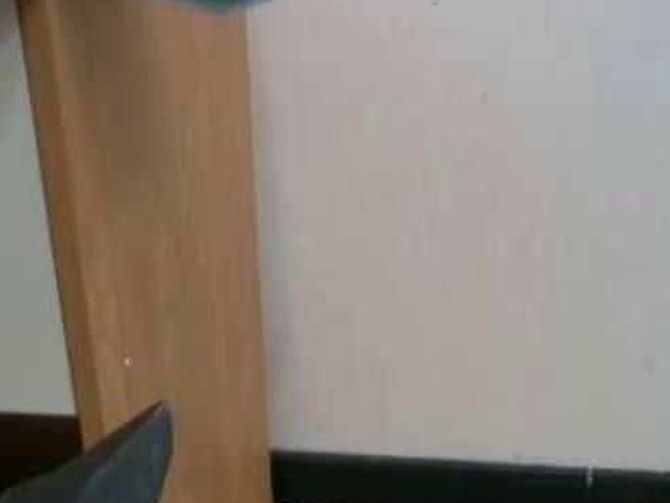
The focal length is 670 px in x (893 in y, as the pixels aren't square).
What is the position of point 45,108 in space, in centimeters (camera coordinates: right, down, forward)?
(-12.7, -4.6, 31.4)

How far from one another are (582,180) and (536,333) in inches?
5.21

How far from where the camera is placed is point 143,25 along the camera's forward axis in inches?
15.71

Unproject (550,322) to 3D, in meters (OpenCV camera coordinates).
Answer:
(0.232, 0.058, 0.704)

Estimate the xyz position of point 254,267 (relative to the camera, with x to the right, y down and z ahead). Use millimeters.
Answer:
(-76, 13, 658)

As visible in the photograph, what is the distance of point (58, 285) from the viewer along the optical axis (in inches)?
13.26

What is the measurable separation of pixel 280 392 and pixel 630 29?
1.494 ft

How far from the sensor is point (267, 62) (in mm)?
662

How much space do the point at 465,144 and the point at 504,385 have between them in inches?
8.22

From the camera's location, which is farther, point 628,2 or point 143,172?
point 628,2

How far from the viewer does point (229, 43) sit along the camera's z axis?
0.577 m

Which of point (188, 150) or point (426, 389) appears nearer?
point (188, 150)

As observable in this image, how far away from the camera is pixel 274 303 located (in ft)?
2.378

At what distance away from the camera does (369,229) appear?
697 mm

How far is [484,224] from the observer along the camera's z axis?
683 millimetres

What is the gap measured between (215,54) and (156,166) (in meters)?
0.142

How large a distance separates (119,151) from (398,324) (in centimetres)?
40.6

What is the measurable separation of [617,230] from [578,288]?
5.9cm

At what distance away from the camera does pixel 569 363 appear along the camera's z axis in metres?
0.714

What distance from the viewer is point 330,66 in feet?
2.162

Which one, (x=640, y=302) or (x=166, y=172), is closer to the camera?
(x=166, y=172)
